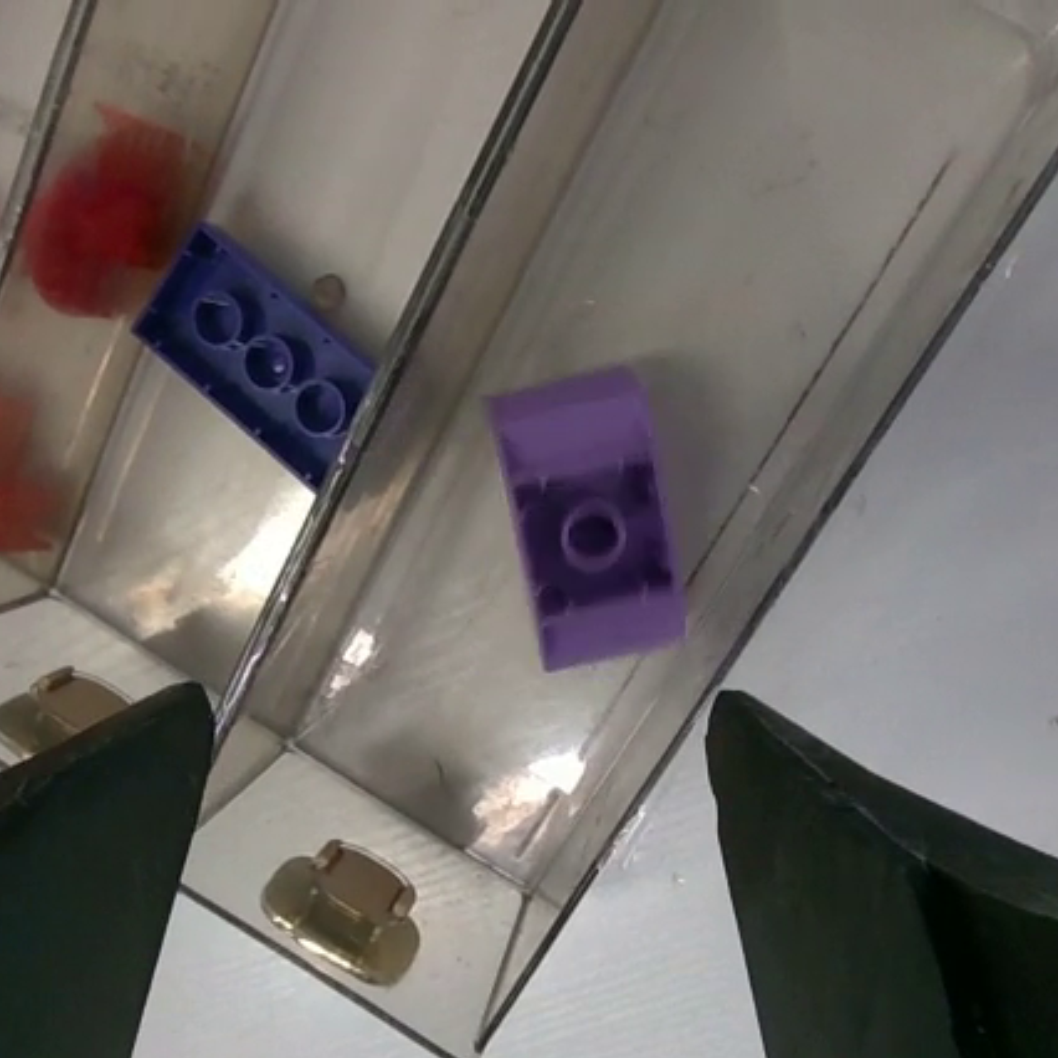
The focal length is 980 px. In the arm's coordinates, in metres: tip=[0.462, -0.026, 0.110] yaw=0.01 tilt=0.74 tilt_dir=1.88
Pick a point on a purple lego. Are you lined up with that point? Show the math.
Purple lego: at (587, 517)
Spot straight below the gripper: (541, 630)
Offset right in the picture ≈ 0.009 m
Offset up in the picture ≈ 0.024 m
Picture right, in the arm's axes = (cos(yaw), sin(yaw)) = (cos(0.01), sin(0.01)) = (1.000, 0.010)
Picture up, in the arm's axes = (-sin(yaw), cos(yaw)) = (-0.010, 1.000)
Move = offset right * picture right + offset up * picture up = 0.009 * (1.000, 0.010) + 0.024 * (-0.010, 1.000) = (0.009, 0.024) m
Goal = tip + move = (0.462, -0.026) + (0.009, 0.024) = (0.471, -0.002) m
Length of the move = sqrt(0.009^2 + 0.024^2) = 0.026 m
Lined up (within 0.02 m)? 0.026 >= 0.02, so no
